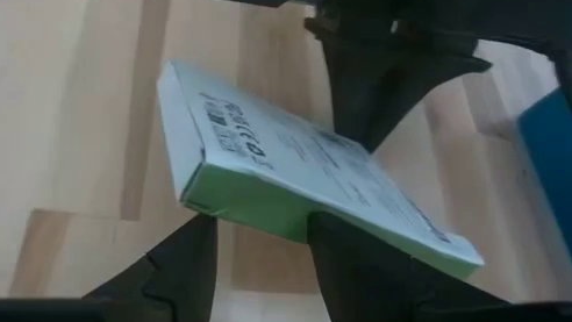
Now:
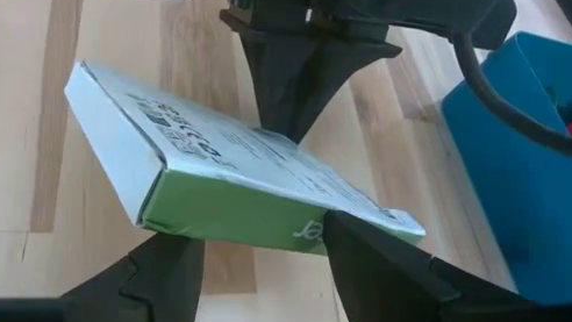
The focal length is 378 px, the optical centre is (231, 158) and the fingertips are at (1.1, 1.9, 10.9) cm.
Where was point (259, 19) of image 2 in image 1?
[345, 28]
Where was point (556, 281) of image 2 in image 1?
out of view
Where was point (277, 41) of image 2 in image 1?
[361, 50]
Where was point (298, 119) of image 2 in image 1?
[373, 127]
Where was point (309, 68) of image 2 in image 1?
[391, 77]
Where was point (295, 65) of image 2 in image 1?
[377, 74]
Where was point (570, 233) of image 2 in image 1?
out of view
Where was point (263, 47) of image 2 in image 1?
[346, 54]
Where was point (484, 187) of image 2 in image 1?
[563, 213]
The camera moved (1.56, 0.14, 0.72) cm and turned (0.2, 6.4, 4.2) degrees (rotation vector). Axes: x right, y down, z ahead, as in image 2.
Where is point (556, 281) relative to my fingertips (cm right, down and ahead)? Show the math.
Match in image 1: out of view, so can't triangulate
Depth by eye ≈ 21.8 cm
Right of the camera ≈ 19.0 cm
Down from the camera ≈ 7.2 cm
From the fingertips = (right, down, depth) - fingertips = (19.0, 7.2, 21.8) - (1.1, 1.9, 10.9) = (17.9, 5.3, 10.9) cm
Between the fingers? no
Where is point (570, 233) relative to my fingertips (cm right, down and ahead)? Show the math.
Match in image 1: out of view, so can't triangulate
Depth by eye ≈ 21.3 cm
Right of the camera ≈ 19.4 cm
Down from the camera ≈ 4.3 cm
From the fingertips = (right, down, depth) - fingertips = (19.4, 4.3, 21.3) - (1.1, 1.9, 10.9) = (18.3, 2.4, 10.4) cm
Between the fingers? no
